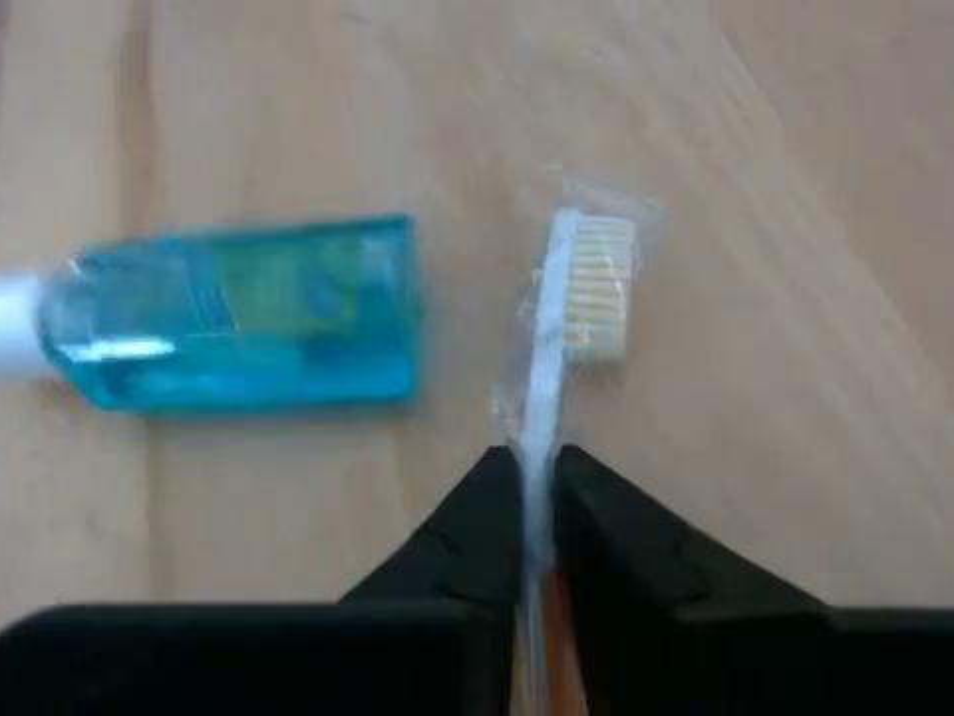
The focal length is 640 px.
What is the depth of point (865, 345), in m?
0.102
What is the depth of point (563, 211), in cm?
11.6
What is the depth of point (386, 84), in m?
0.137
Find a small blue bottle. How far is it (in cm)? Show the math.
Pixel: (209, 313)
Edges: (177, 236), (193, 410)
Size in the image = √((193 - 177)² + (410 - 236)²) = 175 px
True size ≈ 3.0 cm
Distance from the camera = focal length × true size / size in the image = 640 × 3.0 / 175 = 11.0 cm
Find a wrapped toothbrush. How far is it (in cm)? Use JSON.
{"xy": [571, 299], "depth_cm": 10.9}
